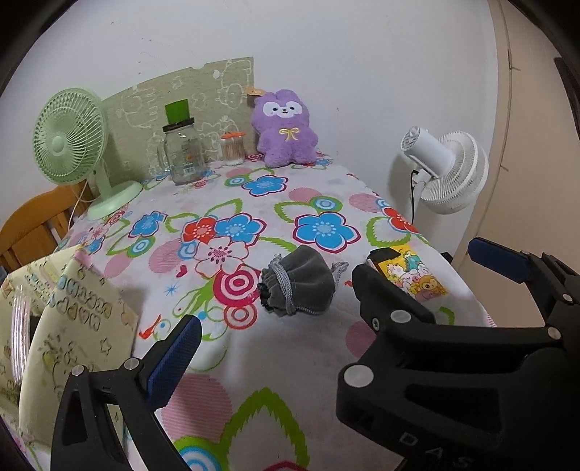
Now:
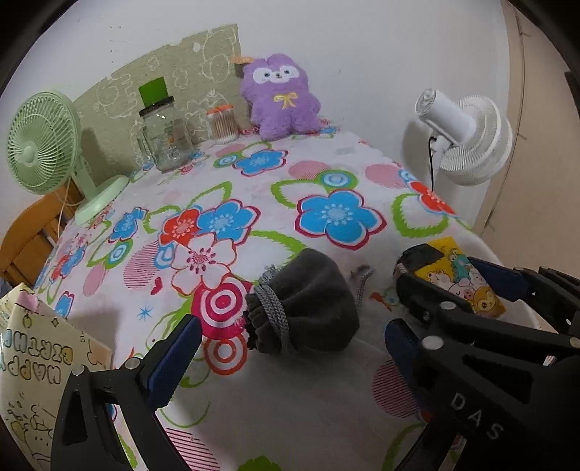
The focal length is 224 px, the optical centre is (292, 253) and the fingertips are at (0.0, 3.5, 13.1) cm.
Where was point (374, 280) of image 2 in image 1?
[348, 273]
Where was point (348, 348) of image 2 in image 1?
[327, 313]
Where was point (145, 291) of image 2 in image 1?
[171, 275]
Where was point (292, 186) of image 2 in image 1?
[291, 207]
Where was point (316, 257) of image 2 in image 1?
[310, 250]
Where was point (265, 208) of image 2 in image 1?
[270, 222]
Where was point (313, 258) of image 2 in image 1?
[307, 250]
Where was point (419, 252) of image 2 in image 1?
[383, 252]
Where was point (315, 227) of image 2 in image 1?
[307, 237]
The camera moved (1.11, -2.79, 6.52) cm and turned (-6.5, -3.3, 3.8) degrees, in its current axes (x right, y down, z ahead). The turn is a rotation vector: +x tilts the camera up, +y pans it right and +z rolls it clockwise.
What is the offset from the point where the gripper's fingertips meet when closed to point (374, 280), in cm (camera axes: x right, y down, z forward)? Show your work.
Same point in image 1: (348, 273)
Lens distortion: small
With the camera's turn undone = (348, 273) rotated by (6.5, 3.3, -3.8) degrees = (362, 243)
Parallax in y = 243 - 280 = -37 px
Pixels from centre = 243 - 253 = -10 px
Depth = (focal length × move down - pixels from centre × move ahead) / parallax = (224 × (-2.79) - (-10) × 6.52) / (-37) = (-624.96 - (-65.2)) / (-37) = -559.76 / (-37) = 15.1 cm
Right of the camera ≈ 5.9 cm
Down from the camera ≈ 2.0 cm
From the fingertips = (right, down, depth) - fingertips = (5.9, 2.0, 15.1) - (0.0, 3.5, 13.1) = (5.9, -1.5, 2.0) cm
Is that point where the fingertips would close? no
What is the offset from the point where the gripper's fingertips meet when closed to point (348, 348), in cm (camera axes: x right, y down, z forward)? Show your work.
Same point in image 1: (327, 313)
Lens distortion: too large to triangulate
Estimated depth ≈ 11.9 cm
Right of the camera ≈ 3.3 cm
Down from the camera ≈ 5.6 cm
From the fingertips = (right, down, depth) - fingertips = (3.3, 5.6, 11.9) - (0.0, 3.5, 13.1) = (3.3, 2.1, -1.2) cm
Is that point where the fingertips would close? maybe
